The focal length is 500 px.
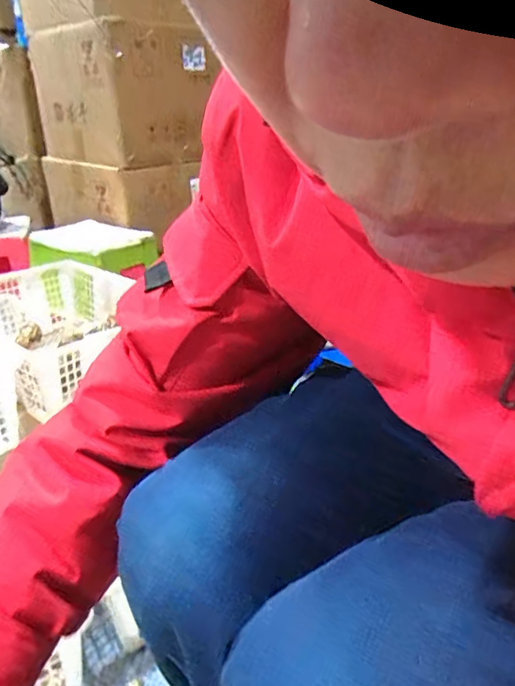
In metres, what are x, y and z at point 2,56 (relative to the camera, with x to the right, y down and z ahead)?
(-0.837, -0.943, 1.641)

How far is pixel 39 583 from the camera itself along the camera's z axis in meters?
0.315

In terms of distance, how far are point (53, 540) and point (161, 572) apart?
108 millimetres

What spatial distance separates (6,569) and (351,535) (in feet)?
0.698

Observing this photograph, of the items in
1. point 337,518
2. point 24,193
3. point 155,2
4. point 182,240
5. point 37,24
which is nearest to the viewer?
point 337,518

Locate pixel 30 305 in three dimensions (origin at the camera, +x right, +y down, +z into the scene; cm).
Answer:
(-52.9, -8.8, 116.5)

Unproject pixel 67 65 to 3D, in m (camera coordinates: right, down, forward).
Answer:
(-0.535, -0.784, 1.412)

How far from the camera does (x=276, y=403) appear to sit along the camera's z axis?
35.9 cm

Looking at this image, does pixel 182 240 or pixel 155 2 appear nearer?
pixel 182 240

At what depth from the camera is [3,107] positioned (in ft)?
5.382

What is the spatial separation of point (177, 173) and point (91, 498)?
1339mm

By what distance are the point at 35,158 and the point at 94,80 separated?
43.7 centimetres

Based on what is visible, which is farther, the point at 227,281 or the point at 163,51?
the point at 163,51

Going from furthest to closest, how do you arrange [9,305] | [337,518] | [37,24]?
1. [37,24]
2. [9,305]
3. [337,518]

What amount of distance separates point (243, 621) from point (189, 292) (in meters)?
0.185

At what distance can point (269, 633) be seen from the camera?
0.244m

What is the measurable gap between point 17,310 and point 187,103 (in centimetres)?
81.2

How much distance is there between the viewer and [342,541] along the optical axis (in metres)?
0.280

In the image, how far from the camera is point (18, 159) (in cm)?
161.5

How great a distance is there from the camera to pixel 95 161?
1426 millimetres

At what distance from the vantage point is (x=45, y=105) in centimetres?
155.9

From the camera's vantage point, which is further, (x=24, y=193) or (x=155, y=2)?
(x=24, y=193)

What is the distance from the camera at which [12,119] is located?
1.630 meters
